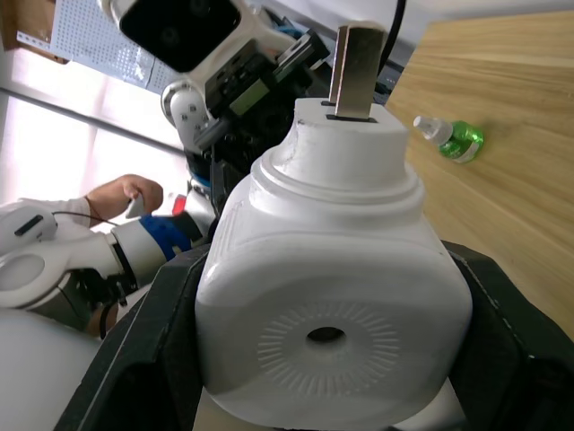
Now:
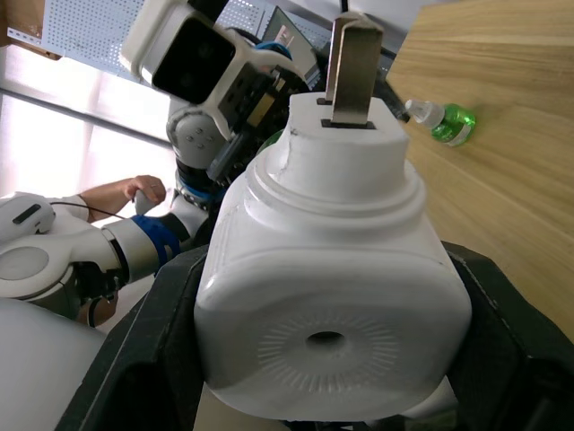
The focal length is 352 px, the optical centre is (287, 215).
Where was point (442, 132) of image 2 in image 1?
[450, 149]
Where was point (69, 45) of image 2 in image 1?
[77, 50]
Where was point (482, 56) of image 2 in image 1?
[490, 74]
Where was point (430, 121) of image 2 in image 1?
[439, 138]
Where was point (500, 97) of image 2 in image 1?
[509, 116]
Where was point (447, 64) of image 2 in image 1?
[454, 80]
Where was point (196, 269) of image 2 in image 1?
on the gripper
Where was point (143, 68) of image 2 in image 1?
moved
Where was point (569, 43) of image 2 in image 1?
out of view
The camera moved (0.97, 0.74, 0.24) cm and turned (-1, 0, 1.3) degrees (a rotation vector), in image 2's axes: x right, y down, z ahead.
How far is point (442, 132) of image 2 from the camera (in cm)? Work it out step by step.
In image 1: (450, 149)
Lens distortion: small
Corrected for the turn = (450, 149) rotated by (1, 0, -1.3) degrees = (449, 139)
Parallax in x = 449 - 442 = 7 px, too small to triangulate
Depth by eye ≈ 40.9 cm
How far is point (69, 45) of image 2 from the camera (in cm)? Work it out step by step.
In image 1: (77, 50)
Lens distortion: small
Corrected for the turn = (77, 50) rotated by (1, 0, -1.3) degrees = (71, 47)
Parallax in x = 71 - 69 = 2 px, too small to triangulate
Depth by eye ≈ 124.0 cm
